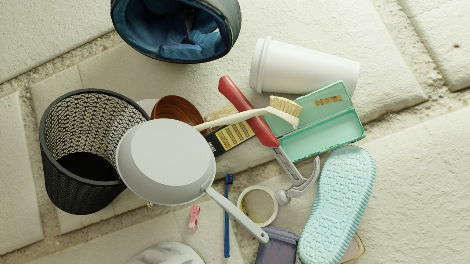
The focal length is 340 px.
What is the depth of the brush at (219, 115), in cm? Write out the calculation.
Opposite edges: (207, 130), (238, 111)
Physical size parallel to the image plane ≈ 8.7 cm
Size in the image = √((238 − 207)² + (130 − 111)²) = 36 px
Distance = focal length × physical size ÷ size in the image = 340 × 8.7 ÷ 36 = 82.2 cm
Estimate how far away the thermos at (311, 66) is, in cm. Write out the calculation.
Opposite edges: (251, 61), (355, 86)
Physical size parallel to the image plane ≈ 23.9 cm
Size in the image = √((355 − 251)² + (86 − 61)²) = 107 px
Distance = focal length × physical size ÷ size in the image = 340 × 23.9 ÷ 107 = 75.9 cm
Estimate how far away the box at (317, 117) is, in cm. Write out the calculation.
Opposite edges: (274, 134), (352, 102)
Physical size parallel to the image plane ≈ 18.4 cm
Size in the image = √((352 − 274)² + (134 − 102)²) = 84 px
Distance = focal length × physical size ÷ size in the image = 340 × 18.4 ÷ 84 = 74.5 cm
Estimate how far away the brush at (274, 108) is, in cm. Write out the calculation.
Opposite edges: (193, 126), (298, 124)
Physical size parallel to the image plane ≈ 22.5 cm
Size in the image = √((298 − 193)² + (126 − 124)²) = 105 px
Distance = focal length × physical size ÷ size in the image = 340 × 22.5 ÷ 105 = 72.9 cm
